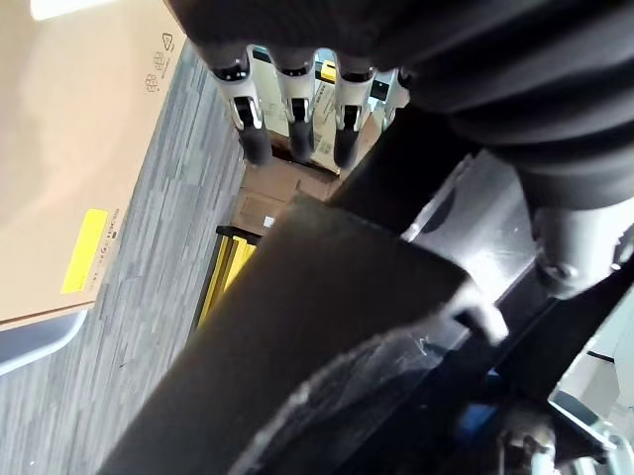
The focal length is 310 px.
The estimated depth of the spot at pixel (264, 437) from the camera is ninety millimetres.
The real-world distance between the spot at pixel (110, 446) and the spot at pixel (264, 437) is approximately two thousand thirty-two millimetres.
The spot at pixel (272, 327) and the spot at pixel (269, 239) sit about thirty millimetres from each other.
In camera coordinates, the spot at pixel (269, 239) has a depth of one hundred five millimetres.
The spot at pixel (376, 250) and the spot at pixel (481, 363) differ in depth, and the closer of them is the spot at pixel (376, 250).
Between the spot at pixel (416, 297) and the spot at pixel (481, 363), the distance is ninety-eight millimetres.
The spot at pixel (272, 327) has a depth from the camera of ninety-five millimetres.
